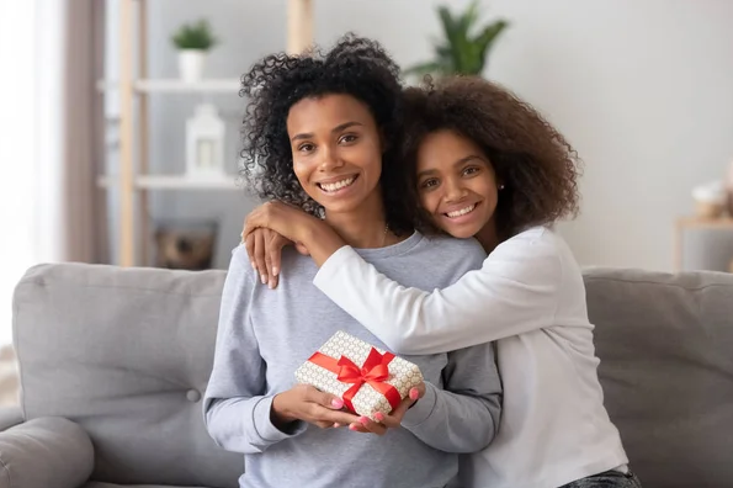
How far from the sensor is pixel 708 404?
1.92 meters

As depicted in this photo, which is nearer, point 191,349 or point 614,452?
point 614,452

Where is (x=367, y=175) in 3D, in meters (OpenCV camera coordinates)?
(0.00, -0.11, 1.67)

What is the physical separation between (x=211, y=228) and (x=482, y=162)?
11.5 ft

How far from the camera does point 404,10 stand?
5.29 m

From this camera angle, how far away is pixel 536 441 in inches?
63.7

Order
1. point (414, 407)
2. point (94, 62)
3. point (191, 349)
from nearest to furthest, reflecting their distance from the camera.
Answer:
point (414, 407) < point (191, 349) < point (94, 62)

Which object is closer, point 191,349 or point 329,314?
point 329,314

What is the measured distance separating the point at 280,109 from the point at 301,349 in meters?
0.42

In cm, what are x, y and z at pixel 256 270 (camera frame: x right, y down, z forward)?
(-19, 5, 170)

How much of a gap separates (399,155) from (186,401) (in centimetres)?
68

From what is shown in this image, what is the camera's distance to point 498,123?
1693 millimetres

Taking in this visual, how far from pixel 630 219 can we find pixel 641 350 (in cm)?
348

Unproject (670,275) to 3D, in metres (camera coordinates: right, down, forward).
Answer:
(0.60, 0.06, 1.96)

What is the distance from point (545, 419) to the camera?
1615 mm

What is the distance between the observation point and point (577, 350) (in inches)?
64.9

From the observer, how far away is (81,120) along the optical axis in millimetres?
4719

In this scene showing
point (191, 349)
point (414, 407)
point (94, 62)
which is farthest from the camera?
point (94, 62)

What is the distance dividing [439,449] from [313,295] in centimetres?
33

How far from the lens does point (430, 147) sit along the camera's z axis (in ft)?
5.65

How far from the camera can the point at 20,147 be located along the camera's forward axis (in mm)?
4324

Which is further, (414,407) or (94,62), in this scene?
(94,62)

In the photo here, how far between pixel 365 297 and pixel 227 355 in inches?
11.2
